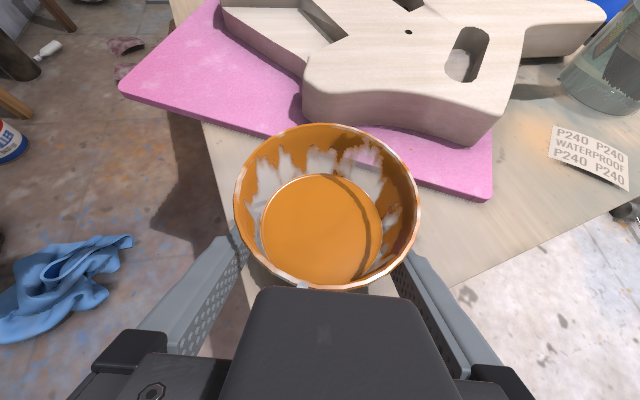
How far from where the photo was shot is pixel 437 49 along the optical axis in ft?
0.749

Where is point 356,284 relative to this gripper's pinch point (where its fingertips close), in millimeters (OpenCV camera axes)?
(14, 13, -70)

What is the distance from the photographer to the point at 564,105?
0.285 meters

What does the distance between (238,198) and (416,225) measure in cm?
8.1

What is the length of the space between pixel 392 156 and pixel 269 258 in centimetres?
8.7

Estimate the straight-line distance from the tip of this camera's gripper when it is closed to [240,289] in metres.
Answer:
0.407

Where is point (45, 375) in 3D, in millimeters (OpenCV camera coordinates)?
(-465, 297, 421)

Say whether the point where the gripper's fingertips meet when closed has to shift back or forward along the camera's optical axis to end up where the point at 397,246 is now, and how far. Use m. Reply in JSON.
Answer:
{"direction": "back", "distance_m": 0.050}

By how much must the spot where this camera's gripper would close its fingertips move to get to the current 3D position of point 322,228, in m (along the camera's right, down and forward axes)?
(0.001, -0.003, -0.016)

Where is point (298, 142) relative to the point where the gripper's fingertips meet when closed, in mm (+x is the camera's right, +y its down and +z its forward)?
(-13, -53, -27)

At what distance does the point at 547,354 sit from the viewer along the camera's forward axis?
489 millimetres

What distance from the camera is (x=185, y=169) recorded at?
62.3cm

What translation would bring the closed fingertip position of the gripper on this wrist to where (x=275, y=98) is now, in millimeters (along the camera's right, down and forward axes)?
(-44, -120, 77)

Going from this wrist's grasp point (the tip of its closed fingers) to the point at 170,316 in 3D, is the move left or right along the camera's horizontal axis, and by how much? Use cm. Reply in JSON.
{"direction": "left", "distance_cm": 4.7}

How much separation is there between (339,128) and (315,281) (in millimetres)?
85

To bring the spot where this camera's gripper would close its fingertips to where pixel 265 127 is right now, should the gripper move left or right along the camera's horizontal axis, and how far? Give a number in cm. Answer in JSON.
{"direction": "left", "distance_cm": 5.0}

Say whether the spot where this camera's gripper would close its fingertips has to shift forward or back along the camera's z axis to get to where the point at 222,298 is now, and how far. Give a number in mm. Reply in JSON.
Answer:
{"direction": "back", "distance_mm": 64}

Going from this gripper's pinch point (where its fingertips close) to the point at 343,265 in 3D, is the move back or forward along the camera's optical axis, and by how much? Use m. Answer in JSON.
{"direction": "back", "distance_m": 0.025}

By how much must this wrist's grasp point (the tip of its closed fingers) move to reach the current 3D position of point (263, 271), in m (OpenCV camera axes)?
(-0.041, 0.031, 0.010)

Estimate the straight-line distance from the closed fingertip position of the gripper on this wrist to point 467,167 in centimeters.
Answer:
15.0
